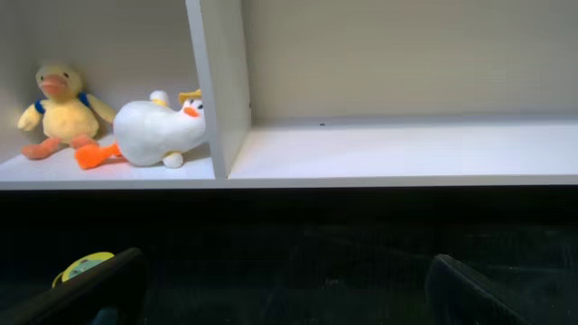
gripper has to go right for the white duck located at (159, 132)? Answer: No
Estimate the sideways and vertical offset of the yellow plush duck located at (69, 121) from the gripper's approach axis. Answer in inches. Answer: Move the gripper 11.9 inches to the left and 2.5 inches down.
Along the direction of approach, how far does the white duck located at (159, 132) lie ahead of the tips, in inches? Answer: About 8.8 inches, forward only.
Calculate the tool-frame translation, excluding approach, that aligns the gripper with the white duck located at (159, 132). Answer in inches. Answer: The alignment correction needed for the white duck located at (159, 132) in the tool frame is 5.7 inches to the left and 1.8 inches down.
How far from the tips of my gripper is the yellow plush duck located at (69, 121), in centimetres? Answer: That's about 43.3 centimetres.
